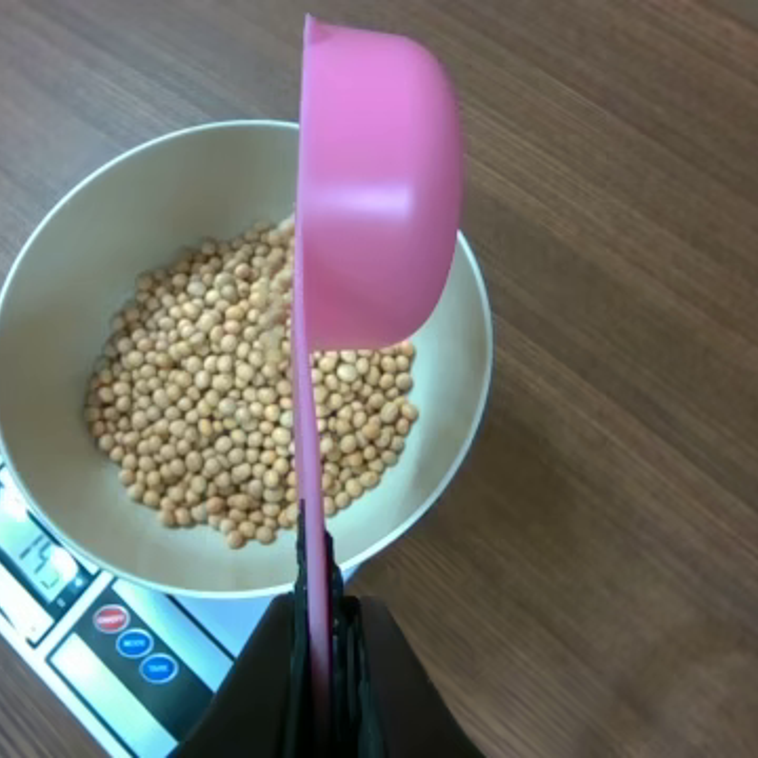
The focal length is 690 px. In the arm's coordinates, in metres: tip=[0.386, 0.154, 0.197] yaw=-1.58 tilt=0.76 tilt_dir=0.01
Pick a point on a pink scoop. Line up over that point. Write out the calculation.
Pink scoop: at (382, 144)
Spot straight below the gripper: (328, 628)
Error right in the picture ≈ 0.008 m
Error up in the picture ≈ 0.073 m
Picture right, in the arm's axes = (cos(yaw), sin(yaw)) = (cos(-1.58), sin(-1.58)) = (-0.009, -1.000)
Picture up, in the arm's axes = (-sin(yaw), cos(yaw)) = (1.000, -0.009)
Move = error right × picture right + error up × picture up = 0.008 × (-0.009, -1.000) + 0.073 × (1.000, -0.009) = (0.073, -0.009) m
Target = tip + move = (0.386, 0.154) + (0.073, -0.009) = (0.459, 0.145) m
Distance to move = √(0.073² + (-0.009)²) = 0.074 m
Lined up before moving (within 0.02 m)? 0.074 ≥ 0.02, so no
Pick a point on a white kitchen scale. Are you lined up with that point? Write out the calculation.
White kitchen scale: at (129, 649)
Spot straight below the gripper: (328, 628)
Error right in the picture ≈ -0.086 m
Error up in the picture ≈ -0.012 m
Picture right, in the arm's axes = (cos(yaw), sin(yaw)) = (cos(-1.58), sin(-1.58)) = (-0.009, -1.000)
Picture up, in the arm's axes = (-sin(yaw), cos(yaw)) = (1.000, -0.009)
Move = error right × picture right + error up × picture up = -0.086 × (-0.009, -1.000) + (-0.012) × (1.000, -0.009) = (-0.011, 0.086) m
Target = tip + move = (0.386, 0.154) + (-0.011, 0.086) = (0.375, 0.240) m
Distance to move = √((-0.011)² + 0.086²) = 0.087 m
Lined up (within 0.02 m)? 0.087 ≥ 0.02, so no
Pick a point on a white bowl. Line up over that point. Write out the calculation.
White bowl: at (203, 180)
Spot straight below the gripper: (328, 628)
Error right in the picture ≈ -0.054 m
Error up in the picture ≈ 0.165 m
Picture right, in the arm's axes = (cos(yaw), sin(yaw)) = (cos(-1.58), sin(-1.58)) = (-0.009, -1.000)
Picture up, in the arm's axes = (-sin(yaw), cos(yaw)) = (1.000, -0.009)
Move = error right × picture right + error up × picture up = -0.054 × (-0.009, -1.000) + 0.165 × (1.000, -0.009) = (0.165, 0.053) m
Target = tip + move = (0.386, 0.154) + (0.165, 0.053) = (0.551, 0.207) m
Distance to move = √(0.165² + 0.053²) = 0.173 m
Lined up before moving (within 0.02 m)? 0.173 ≥ 0.02, so no
